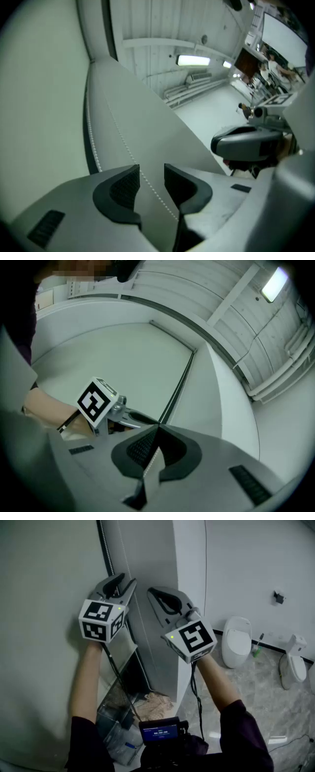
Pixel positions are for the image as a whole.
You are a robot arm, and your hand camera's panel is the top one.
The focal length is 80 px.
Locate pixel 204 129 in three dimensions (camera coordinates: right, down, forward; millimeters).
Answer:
(1346, 103, 2092)

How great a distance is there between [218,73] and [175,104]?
10.070 ft

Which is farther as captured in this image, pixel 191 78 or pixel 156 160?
pixel 191 78

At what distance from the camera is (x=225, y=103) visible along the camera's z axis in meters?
2.695

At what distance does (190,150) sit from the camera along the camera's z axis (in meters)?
0.171

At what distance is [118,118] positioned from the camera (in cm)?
19.9

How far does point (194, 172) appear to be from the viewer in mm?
78

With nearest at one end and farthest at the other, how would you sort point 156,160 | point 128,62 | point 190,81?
point 156,160 → point 128,62 → point 190,81

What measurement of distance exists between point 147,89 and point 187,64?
160.3 centimetres

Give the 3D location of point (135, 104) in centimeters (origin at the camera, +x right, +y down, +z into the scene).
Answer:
(-6.4, -6.3, 22.6)

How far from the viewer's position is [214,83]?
262.9 cm

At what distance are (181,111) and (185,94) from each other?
52.3 cm

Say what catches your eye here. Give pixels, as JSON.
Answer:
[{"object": "bead chain", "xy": [129, 153]}]

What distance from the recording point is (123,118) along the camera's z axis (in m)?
0.200

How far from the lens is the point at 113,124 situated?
0.618 ft

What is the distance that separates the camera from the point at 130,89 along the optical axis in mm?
264

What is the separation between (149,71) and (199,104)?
2.044 m

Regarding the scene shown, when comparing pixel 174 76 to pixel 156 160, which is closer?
pixel 156 160
